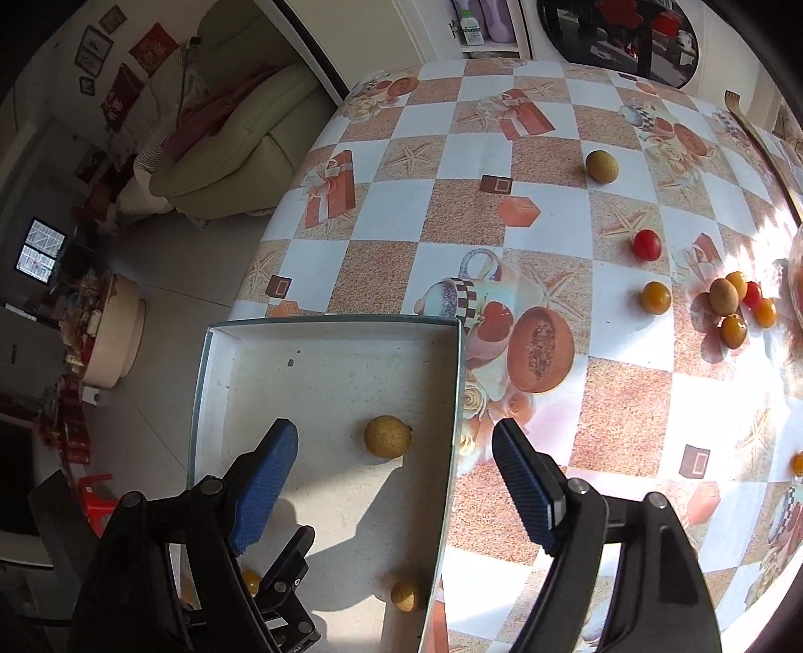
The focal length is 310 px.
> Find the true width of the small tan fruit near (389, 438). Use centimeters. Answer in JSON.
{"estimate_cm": 2.7}
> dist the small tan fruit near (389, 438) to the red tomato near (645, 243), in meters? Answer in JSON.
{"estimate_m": 0.206}
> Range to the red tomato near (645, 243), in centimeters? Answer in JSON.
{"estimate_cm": 14.4}
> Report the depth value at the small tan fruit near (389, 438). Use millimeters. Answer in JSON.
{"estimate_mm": 166}
